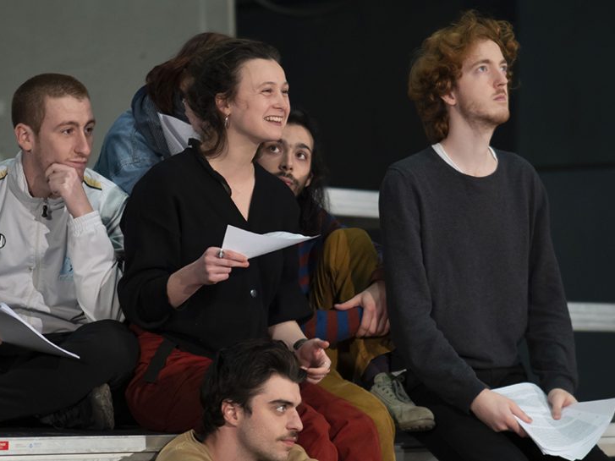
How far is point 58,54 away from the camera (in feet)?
30.9

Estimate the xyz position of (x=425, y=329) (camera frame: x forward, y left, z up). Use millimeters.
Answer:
(5588, -279, -233)

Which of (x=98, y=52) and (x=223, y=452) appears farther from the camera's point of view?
(x=98, y=52)

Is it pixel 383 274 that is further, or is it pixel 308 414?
pixel 383 274

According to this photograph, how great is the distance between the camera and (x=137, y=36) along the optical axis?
9777mm

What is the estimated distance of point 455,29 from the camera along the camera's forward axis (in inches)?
240

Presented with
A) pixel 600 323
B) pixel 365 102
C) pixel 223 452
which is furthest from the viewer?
pixel 365 102

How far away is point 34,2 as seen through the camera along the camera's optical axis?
937 centimetres

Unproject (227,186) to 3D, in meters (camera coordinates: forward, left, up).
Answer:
(5.51, 0.19, 0.10)

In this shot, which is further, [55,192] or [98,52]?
[98,52]

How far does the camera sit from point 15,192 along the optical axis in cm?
573

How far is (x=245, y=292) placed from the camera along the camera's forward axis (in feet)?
17.8

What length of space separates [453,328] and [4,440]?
1.55 metres

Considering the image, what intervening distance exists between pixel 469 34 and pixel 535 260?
60 centimetres

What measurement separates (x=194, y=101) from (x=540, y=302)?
103 cm

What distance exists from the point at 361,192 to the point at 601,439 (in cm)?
150

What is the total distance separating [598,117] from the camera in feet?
42.3

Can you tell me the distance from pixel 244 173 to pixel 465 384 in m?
0.73

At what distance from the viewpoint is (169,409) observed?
16.9ft

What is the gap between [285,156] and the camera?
6.58 m

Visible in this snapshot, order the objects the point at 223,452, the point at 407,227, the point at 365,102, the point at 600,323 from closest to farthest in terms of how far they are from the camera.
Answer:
1. the point at 223,452
2. the point at 407,227
3. the point at 600,323
4. the point at 365,102

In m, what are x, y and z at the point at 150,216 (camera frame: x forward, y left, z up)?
(5.35, 0.35, 0.03)

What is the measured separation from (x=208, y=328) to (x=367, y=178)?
9414 mm
